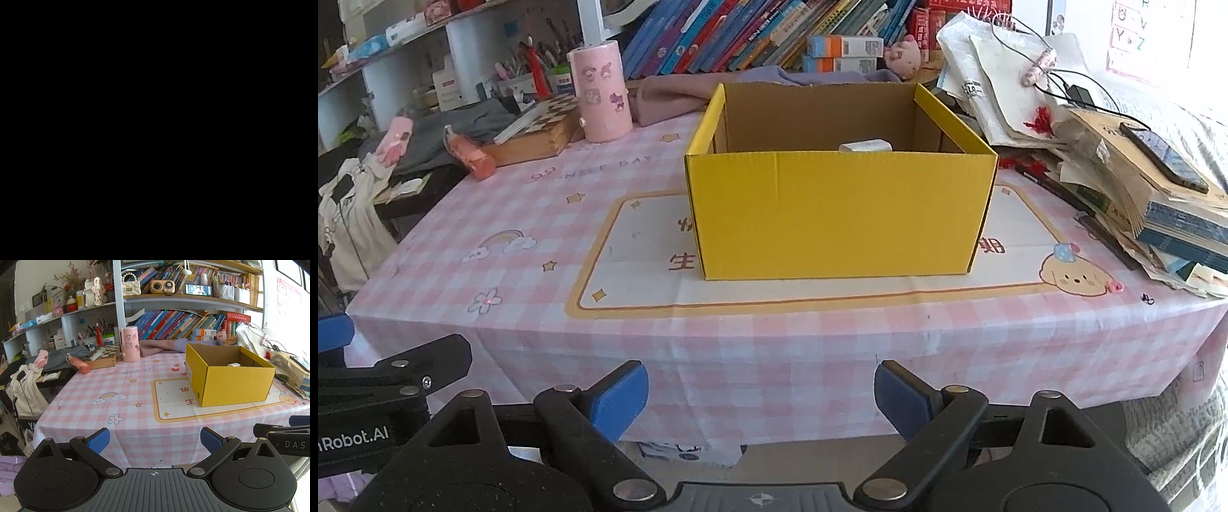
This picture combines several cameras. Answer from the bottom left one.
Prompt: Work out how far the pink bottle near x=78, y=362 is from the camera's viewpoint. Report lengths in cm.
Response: around 57.4 centimetres

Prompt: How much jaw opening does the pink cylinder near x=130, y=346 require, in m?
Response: around 0.082 metres

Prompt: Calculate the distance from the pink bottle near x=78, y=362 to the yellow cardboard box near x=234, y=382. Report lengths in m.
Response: around 0.608 metres

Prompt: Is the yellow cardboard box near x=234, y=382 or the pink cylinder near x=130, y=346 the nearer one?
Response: the yellow cardboard box

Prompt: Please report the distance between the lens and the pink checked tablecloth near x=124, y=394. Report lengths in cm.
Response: around 44.1 centimetres

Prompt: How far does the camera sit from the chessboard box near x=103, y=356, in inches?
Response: around 24.6 inches

